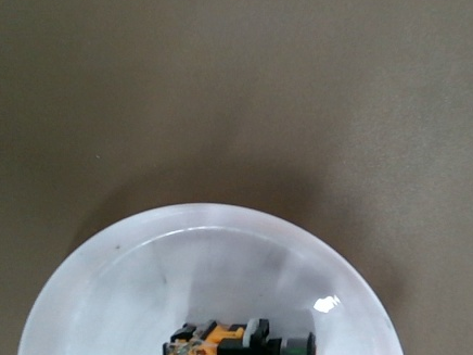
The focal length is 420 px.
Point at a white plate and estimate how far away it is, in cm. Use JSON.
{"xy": [170, 266], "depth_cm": 20.2}
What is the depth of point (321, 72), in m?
0.20
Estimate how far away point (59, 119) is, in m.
0.21
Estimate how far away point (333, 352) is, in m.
0.20
